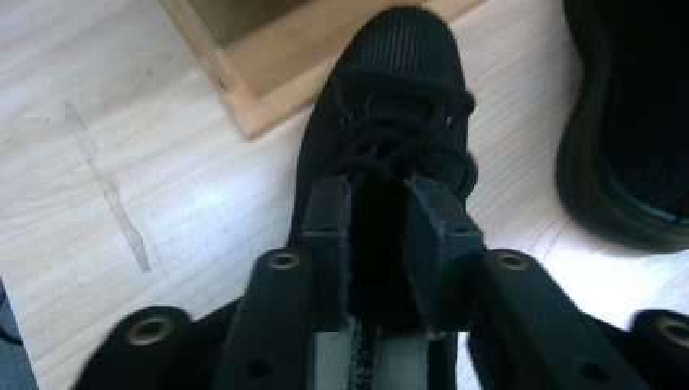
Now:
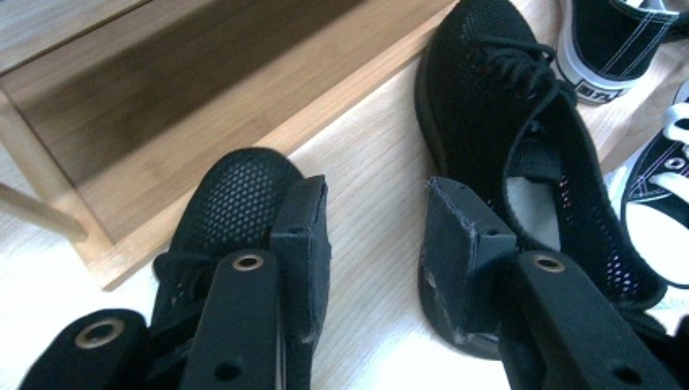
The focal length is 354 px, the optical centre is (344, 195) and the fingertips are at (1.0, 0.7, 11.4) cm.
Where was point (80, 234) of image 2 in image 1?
[228, 86]
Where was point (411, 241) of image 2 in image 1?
[549, 132]
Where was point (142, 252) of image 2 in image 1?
[284, 107]
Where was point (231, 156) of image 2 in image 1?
[386, 15]
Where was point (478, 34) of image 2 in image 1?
out of view
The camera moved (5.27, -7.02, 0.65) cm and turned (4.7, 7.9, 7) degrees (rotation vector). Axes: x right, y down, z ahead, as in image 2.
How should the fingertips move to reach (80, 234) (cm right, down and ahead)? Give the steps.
Match in image 1: (228, 86)
Lens distortion: small
With the camera's turn undone = (228, 86) rotated by (-4.7, -7.9, -7) degrees = (163, 130)
Parallax in y = 130 - 234 = -104 px
Pixels from centre = 130 - 195 = -65 px
Depth = (focal length * move down - pixels from centre * move ahead) / parallax = (354 * (-7.02) - (-65) * 0.65) / (-104) = (-2485.08 - (-42.25)) / (-104) = -2442.83 / (-104) = 23.5 cm
Right of the camera: about -17.7 cm
Down from the camera: about 2.7 cm
Offset = (right, down, depth) - fingertips = (-17.7, 2.7, 23.5) - (1.0, 0.7, 11.4) = (-18.7, 2.0, 12.1) cm
Between the fingers? no
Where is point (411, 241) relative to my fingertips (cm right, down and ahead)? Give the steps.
Match in image 1: (549, 132)
Lens distortion: small
With the camera's turn undone = (549, 132) rotated by (-4.7, -7.9, -7) degrees = (480, 145)
Parallax in y = 145 - 241 = -96 px
Pixels from centre = 145 - 195 = -50 px
Depth = (focal length * move down - pixels from centre * move ahead) / parallax = (354 * (-7.02) - (-50) * 0.65) / (-96) = (-2485.08 - (-32.5)) / (-96) = -2452.58 / (-96) = 25.5 cm
Right of the camera = (x - centre x) * depth / focal length = (411 - 344) * 25.5 / 354 = 4.8 cm
Down from the camera = (y - centre y) * depth / focal length = (241 - 195) * 25.5 / 354 = 3.3 cm
Offset = (right, down, depth) - fingertips = (4.8, 3.3, 25.5) - (1.0, 0.7, 11.4) = (3.8, 2.6, 14.1) cm
Between the fingers? no
